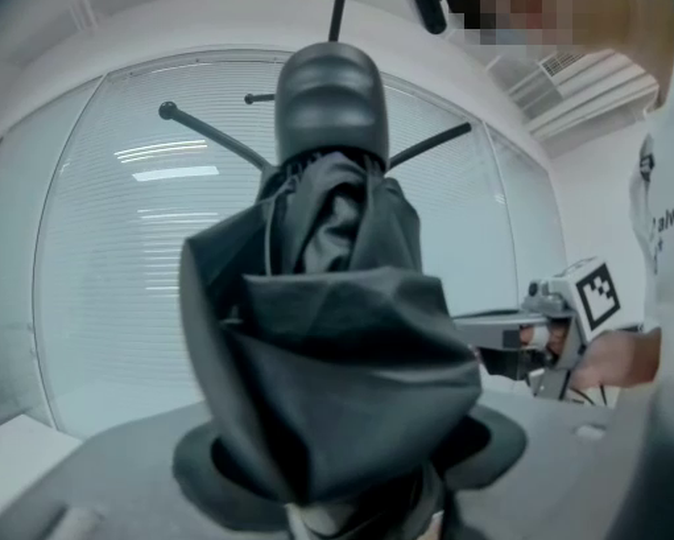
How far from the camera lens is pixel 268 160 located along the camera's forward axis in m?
0.642

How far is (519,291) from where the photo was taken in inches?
36.90

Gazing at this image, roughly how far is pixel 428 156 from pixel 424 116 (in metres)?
0.295

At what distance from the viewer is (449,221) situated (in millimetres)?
850

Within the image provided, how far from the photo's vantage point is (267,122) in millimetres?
655

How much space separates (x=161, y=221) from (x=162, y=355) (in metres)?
0.426

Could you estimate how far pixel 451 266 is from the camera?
32.54 inches

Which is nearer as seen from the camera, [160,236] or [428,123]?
[160,236]

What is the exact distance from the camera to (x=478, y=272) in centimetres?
86.4

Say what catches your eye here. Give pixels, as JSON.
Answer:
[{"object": "umbrella", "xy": [331, 359]}]

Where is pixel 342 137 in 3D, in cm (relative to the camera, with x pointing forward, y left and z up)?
(10.8, -0.3, 7.9)

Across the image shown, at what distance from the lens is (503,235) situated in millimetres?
945

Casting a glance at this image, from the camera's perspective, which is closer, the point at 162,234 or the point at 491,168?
the point at 162,234

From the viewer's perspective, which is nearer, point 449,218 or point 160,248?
point 160,248

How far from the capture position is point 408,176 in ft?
2.675

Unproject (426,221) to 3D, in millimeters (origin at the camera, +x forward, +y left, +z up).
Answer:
(815, -388, 217)

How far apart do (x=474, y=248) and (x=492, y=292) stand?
0.261 metres

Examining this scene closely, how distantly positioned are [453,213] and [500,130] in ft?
3.727
